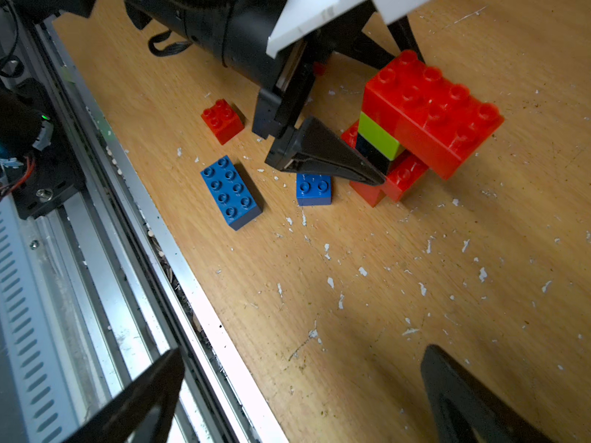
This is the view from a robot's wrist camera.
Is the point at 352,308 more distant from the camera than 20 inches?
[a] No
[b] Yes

[a]

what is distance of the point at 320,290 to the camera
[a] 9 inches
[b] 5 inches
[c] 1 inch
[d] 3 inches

[a]

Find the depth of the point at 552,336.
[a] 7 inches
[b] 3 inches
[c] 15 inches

[a]

